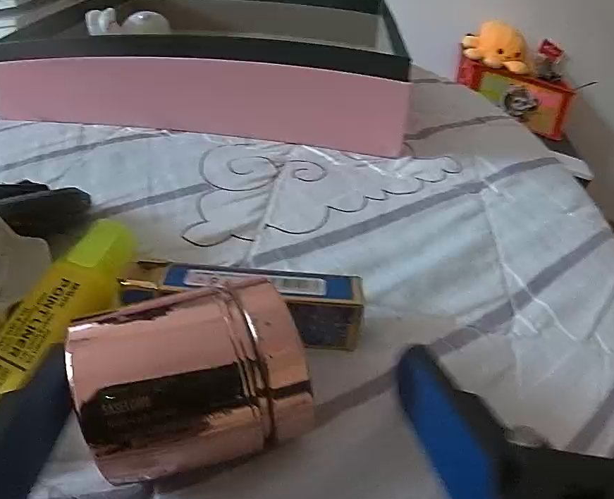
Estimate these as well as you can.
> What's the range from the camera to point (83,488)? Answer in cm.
Point (83,488) is at a depth of 9.2 cm.
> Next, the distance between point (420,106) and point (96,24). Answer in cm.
Taking depth into account, point (420,106) and point (96,24) are 25.9 cm apart.
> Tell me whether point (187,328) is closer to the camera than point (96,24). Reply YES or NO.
YES
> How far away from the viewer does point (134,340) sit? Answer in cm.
From the lens, point (134,340) is about 8.9 cm away.
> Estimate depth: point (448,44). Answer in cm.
The depth of point (448,44) is 117.5 cm.
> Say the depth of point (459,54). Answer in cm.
In camera coordinates, point (459,54) has a depth of 112.8 cm.
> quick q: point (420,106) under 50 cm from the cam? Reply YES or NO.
YES
